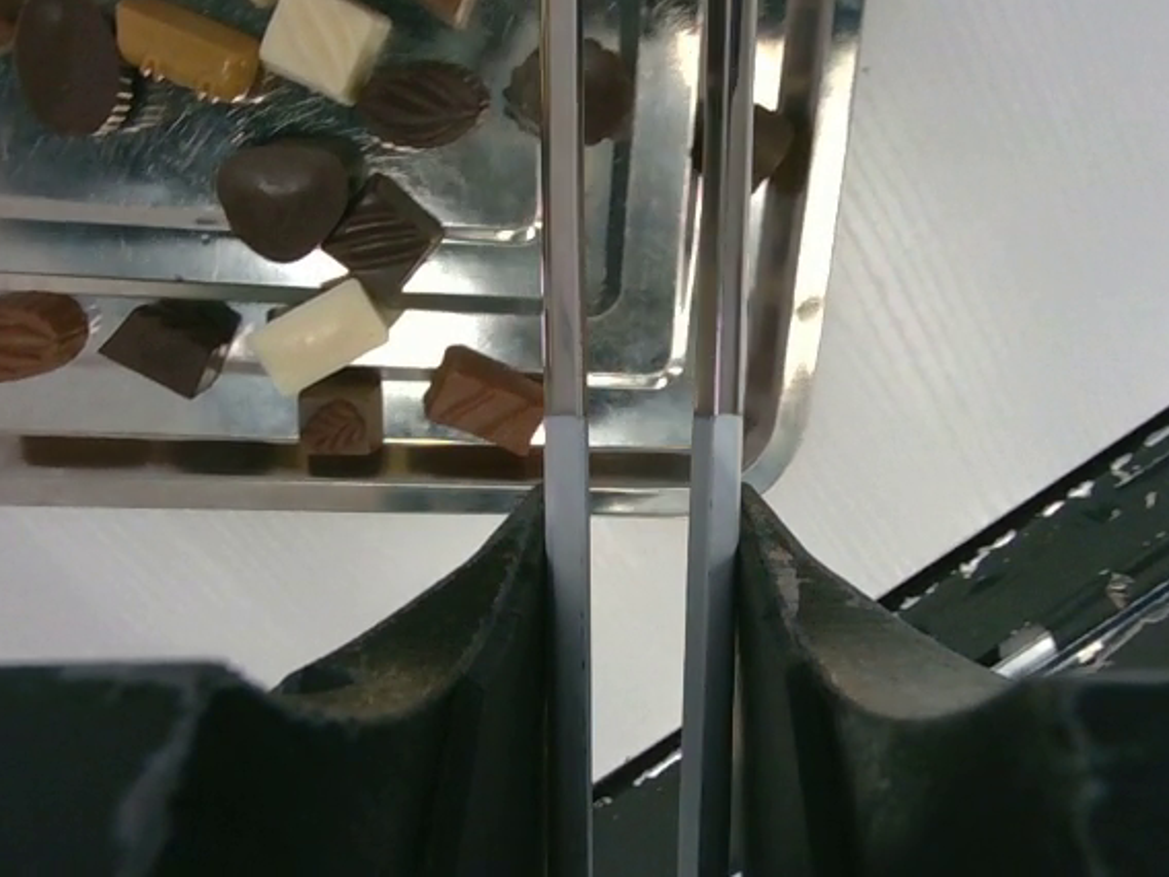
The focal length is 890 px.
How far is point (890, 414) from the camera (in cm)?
30.4
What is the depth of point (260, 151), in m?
0.234
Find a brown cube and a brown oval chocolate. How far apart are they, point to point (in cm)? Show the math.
Brown cube: pixel (486, 398), depth ≈ 26.5 cm
Brown oval chocolate: pixel (15, 336), depth ≈ 24.1 cm
Offset across the image ≈ 12.6 cm
Depth offset = 26.5 - 24.1 = 2.4 cm
Distance = √(offset across the image² + depth offset²) = √(12.6² + 2.4²) = 12.8 cm
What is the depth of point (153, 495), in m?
0.267
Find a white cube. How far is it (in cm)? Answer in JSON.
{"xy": [324, 38], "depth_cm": 23.0}
